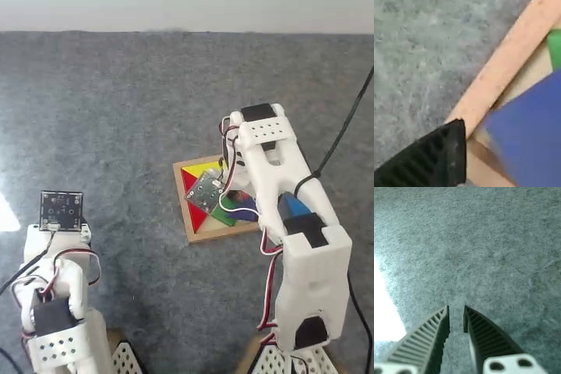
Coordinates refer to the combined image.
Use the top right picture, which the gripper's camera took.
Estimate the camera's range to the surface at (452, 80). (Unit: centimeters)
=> Around 16 centimeters.
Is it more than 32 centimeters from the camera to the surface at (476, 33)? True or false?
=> False
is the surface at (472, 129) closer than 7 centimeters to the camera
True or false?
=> False
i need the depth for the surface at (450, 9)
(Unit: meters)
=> Roughly 0.15 meters from the viewpoint.
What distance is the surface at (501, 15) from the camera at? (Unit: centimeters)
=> 14 centimeters or so.
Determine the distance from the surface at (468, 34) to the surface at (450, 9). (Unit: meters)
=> I'd say 0.01 meters.
